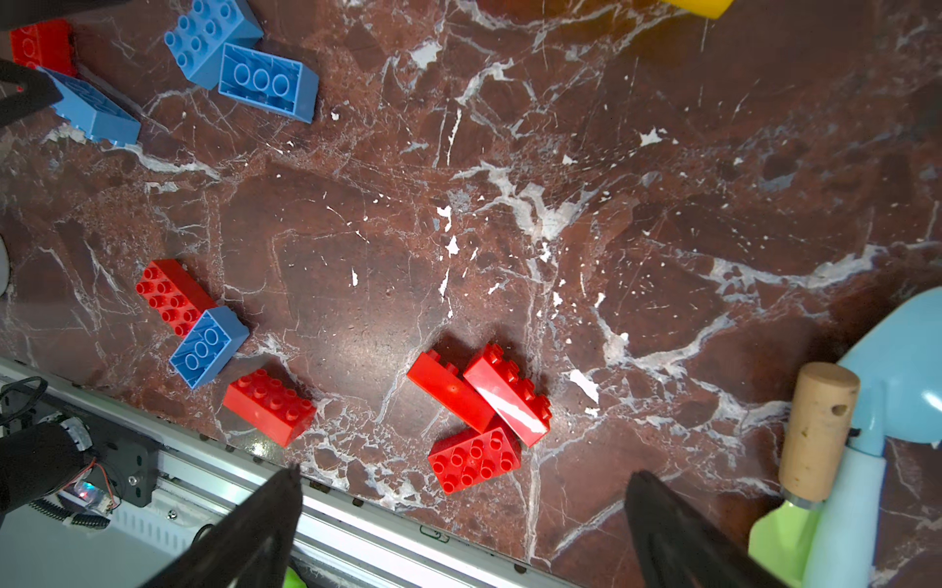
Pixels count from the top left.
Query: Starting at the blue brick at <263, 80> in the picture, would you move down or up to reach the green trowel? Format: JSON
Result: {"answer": "down"}
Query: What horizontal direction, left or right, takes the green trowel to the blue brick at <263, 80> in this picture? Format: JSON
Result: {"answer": "left"}
